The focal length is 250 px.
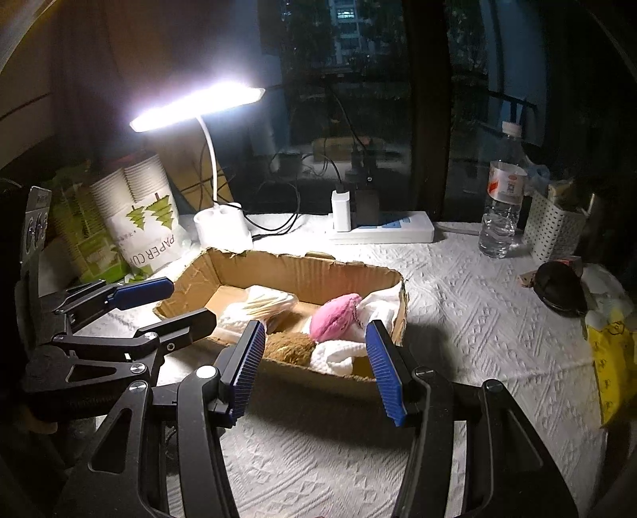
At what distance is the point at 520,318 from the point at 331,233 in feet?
1.074

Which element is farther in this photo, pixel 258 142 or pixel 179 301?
pixel 258 142

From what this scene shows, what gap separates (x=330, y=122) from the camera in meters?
0.444

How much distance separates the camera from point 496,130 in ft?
1.164

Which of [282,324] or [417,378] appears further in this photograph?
[282,324]

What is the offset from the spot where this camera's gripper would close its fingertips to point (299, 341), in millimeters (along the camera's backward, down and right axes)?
(-86, 38, -15)

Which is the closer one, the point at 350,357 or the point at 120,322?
the point at 350,357

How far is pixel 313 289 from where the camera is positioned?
0.300 meters

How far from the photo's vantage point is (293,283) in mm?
306

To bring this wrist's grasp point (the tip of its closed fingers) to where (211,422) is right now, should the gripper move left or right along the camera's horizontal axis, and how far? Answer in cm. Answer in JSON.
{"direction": "left", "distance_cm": 3.2}

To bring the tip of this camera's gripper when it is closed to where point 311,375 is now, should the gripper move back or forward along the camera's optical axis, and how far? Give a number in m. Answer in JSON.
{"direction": "forward", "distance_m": 0.049}

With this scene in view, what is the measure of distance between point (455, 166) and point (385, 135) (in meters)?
0.159

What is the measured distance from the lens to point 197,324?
13.6 centimetres

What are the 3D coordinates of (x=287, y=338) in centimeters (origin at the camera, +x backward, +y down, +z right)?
(-22.0, 7.3, -2.6)

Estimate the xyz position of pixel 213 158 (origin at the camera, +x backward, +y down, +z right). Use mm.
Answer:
(-354, -166, -167)

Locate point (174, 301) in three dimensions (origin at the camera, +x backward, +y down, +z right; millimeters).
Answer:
(-269, 52, -177)

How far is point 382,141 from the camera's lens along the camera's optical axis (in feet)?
1.486

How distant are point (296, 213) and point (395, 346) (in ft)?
1.329

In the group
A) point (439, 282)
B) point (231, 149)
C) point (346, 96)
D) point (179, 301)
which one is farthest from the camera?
point (231, 149)

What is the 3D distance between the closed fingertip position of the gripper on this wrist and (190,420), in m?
0.086

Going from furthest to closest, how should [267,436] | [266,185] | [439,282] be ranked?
1. [266,185]
2. [439,282]
3. [267,436]

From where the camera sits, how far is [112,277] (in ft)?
1.222

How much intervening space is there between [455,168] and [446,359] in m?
0.387

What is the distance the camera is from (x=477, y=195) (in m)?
0.443

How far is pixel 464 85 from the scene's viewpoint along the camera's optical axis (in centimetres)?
31.6

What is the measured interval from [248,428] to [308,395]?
0.230ft

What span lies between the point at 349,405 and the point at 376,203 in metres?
0.297
